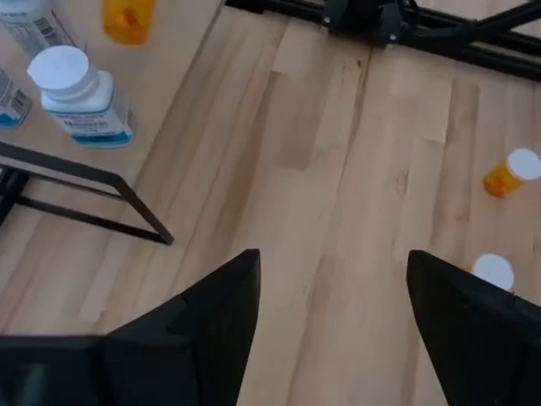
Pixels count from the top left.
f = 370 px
Is the white bottle seen at column 82, row 102 left or right of the gripper, and by how much? Give it in inches.

7.0 inches to the left.

Report the distance the white-capped bottle seen at column 37, row 23 lies ahead of the fingertips along the gripper's heading. Give it in inches.

9.5 inches.

Shift needed to aim at the white-capped bottle seen at column 37, row 23, excluding any forward motion? Give it in inches.

9.4 inches to the left; 3.8 inches up.

To aim straight at the white bottle seen at column 82, row 102, how far up or down in the tool frame should the gripper travel? Give it in inches.

1.4 inches up.

what depth is the white bottle seen at column 82, row 102 at
Give it in inches.

10.6 inches.

